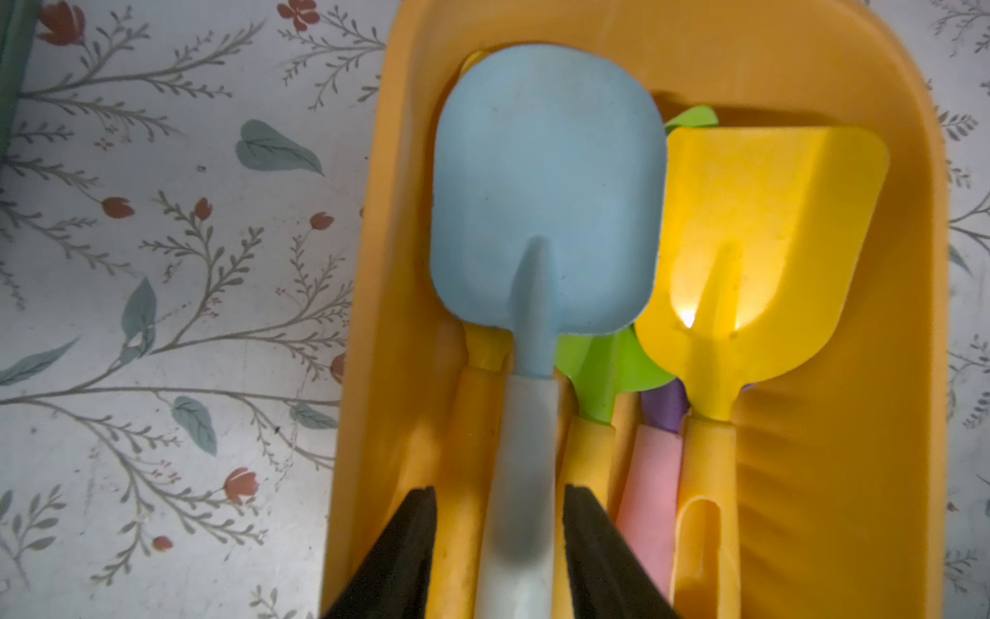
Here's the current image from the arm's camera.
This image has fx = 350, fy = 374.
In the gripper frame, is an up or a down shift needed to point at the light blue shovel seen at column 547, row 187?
Up
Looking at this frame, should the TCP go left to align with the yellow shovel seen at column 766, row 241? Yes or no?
No
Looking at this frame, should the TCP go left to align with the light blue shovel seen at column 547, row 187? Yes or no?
No
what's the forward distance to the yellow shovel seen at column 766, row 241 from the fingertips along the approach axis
~58 millimetres
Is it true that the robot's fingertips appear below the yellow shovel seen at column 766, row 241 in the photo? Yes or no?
Yes
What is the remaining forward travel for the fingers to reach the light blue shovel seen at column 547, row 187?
~52 millimetres
